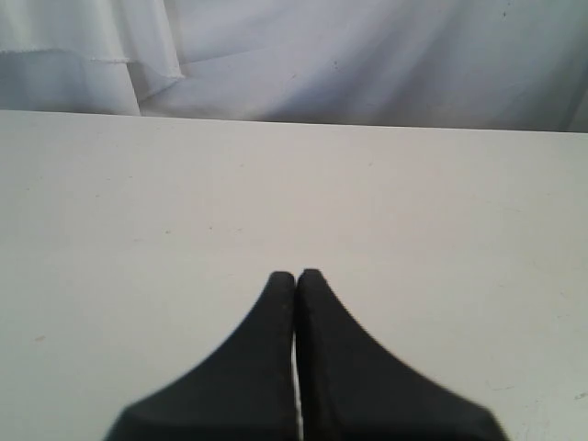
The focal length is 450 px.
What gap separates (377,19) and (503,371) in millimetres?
579

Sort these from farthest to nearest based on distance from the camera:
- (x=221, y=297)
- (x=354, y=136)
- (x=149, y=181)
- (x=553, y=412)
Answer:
(x=354, y=136) > (x=149, y=181) > (x=221, y=297) > (x=553, y=412)

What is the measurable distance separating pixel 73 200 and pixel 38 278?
124mm

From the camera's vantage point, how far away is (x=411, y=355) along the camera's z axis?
331 mm

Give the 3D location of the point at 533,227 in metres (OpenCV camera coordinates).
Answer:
(0.245, 0.028, 0.464)

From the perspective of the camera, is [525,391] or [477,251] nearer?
[525,391]

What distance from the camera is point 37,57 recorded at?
76.0 cm

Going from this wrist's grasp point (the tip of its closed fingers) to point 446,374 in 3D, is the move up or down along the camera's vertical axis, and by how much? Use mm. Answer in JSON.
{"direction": "down", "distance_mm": 90}

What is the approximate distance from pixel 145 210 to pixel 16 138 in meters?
0.283

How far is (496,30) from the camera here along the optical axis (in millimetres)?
731

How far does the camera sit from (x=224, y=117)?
841 millimetres

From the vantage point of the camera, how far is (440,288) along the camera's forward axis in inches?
15.32

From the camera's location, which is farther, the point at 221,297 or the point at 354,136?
the point at 354,136

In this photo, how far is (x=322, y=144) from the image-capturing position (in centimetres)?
62.1

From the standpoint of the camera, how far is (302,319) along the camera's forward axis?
9.6 centimetres

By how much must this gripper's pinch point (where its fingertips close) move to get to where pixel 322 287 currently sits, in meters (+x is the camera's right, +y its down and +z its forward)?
(0.005, -0.012, -0.016)

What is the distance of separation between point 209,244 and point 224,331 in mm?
109

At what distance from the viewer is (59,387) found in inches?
12.08

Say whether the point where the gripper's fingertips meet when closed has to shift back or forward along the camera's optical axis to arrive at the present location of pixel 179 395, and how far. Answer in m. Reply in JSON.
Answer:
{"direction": "back", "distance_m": 0.059}

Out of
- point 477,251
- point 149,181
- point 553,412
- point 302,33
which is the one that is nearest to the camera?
point 553,412

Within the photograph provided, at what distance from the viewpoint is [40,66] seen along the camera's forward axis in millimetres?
770

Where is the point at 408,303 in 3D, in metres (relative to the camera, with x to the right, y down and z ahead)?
(0.096, 0.085, 0.374)

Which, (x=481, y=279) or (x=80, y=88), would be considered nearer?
(x=481, y=279)

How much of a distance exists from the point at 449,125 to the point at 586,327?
523mm

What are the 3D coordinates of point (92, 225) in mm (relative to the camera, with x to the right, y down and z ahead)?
(-202, 26, 459)

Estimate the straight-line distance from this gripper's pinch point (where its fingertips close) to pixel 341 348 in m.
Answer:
0.043

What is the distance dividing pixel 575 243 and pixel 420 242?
0.149m
